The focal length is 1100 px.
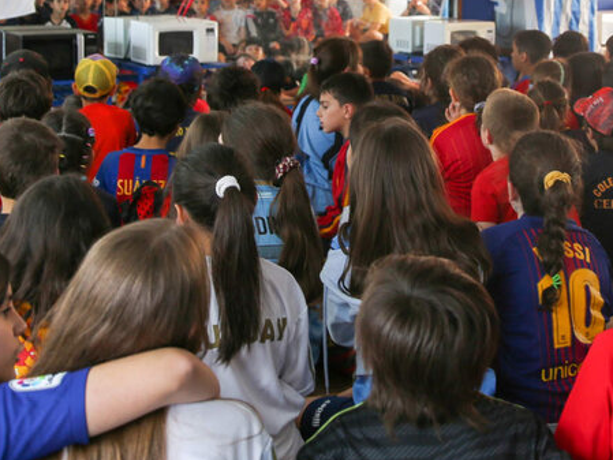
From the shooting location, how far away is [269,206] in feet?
10.9

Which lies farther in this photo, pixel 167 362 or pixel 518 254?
pixel 518 254

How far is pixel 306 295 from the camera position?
125 inches

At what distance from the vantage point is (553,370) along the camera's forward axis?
2682mm

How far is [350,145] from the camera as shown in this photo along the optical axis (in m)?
3.60

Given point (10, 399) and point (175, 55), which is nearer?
point (10, 399)

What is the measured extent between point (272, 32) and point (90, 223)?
6922 mm

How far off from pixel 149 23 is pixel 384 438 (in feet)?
20.0

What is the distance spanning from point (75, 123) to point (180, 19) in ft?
11.3

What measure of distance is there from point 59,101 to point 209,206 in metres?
4.58

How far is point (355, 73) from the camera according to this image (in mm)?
4898

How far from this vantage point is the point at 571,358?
2.70 metres

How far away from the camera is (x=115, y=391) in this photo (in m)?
1.57

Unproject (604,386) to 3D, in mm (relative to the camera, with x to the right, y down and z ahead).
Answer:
(520, 273, 1975)

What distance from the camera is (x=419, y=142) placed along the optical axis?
2884 millimetres

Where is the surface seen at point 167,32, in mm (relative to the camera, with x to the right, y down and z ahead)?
(-934, -1327, 7309)

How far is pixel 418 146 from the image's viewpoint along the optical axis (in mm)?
2867

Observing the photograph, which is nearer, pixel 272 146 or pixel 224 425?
pixel 224 425

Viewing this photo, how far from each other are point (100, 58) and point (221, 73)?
0.86m

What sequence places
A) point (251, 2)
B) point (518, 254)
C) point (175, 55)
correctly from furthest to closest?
point (251, 2) > point (175, 55) > point (518, 254)

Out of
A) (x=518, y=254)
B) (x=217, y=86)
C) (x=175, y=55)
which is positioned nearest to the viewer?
(x=518, y=254)

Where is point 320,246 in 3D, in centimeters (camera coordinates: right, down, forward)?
(4, 5, 328)

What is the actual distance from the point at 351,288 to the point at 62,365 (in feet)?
4.11
